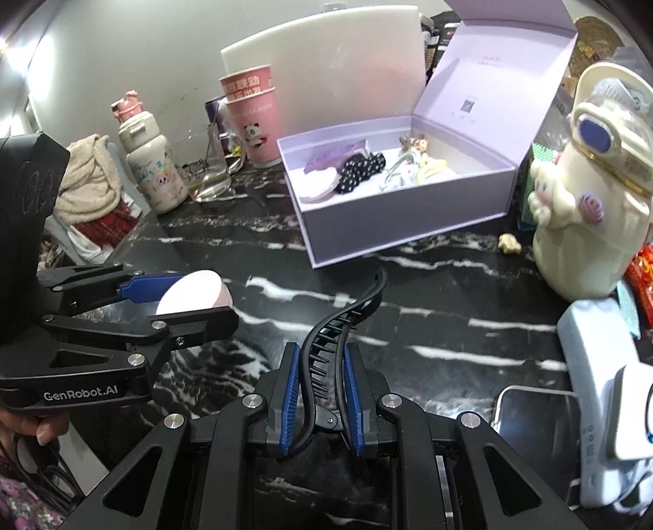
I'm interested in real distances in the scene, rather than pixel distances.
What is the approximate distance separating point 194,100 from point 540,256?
36.38 inches

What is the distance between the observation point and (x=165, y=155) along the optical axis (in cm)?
33.5

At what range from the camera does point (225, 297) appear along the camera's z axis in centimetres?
14.4

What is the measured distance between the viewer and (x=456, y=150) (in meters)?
0.288

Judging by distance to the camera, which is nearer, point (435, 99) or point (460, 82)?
point (460, 82)

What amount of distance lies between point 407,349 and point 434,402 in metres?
0.041

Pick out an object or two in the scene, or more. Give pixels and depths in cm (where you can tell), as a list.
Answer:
- blue power bank [594, 373]
- black hair clip [340, 330]: 12.7 cm
- phone [534, 419]

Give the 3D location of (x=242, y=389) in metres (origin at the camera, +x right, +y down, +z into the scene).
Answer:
(-0.057, 0.083, 0.156)

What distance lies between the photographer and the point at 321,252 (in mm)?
219

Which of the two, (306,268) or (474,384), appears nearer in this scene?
(474,384)

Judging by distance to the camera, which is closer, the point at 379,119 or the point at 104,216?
the point at 379,119

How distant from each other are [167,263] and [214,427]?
276 millimetres

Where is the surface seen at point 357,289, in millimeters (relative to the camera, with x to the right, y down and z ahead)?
(24, 19, 202)

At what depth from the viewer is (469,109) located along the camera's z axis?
252 millimetres

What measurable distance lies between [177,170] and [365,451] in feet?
1.349

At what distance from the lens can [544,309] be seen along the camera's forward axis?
0.153 meters

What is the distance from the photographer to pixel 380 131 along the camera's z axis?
369 mm

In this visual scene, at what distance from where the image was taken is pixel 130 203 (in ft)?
2.578
